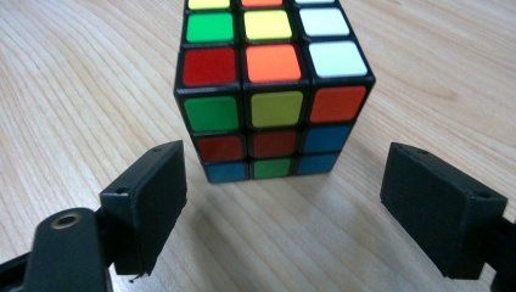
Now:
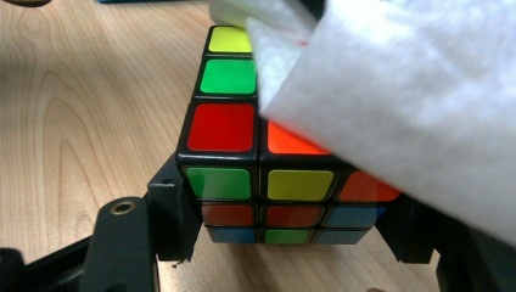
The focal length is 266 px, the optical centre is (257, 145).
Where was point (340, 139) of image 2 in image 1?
moved
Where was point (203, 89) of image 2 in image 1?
moved
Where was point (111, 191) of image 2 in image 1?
out of view
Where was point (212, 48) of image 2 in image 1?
moved
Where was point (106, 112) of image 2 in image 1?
out of view
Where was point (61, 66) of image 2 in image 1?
out of view
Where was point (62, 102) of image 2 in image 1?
out of view
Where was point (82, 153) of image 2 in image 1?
out of view
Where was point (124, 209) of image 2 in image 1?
on the gripper
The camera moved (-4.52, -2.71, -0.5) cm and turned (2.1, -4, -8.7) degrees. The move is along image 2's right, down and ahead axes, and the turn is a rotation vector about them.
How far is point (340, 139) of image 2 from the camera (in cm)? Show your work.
Match in image 1: it moved, so can't triangulate
Depth ≈ 6.1 cm
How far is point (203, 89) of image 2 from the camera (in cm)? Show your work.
Match in image 1: it moved, so can't triangulate
Depth ≈ 7.5 cm
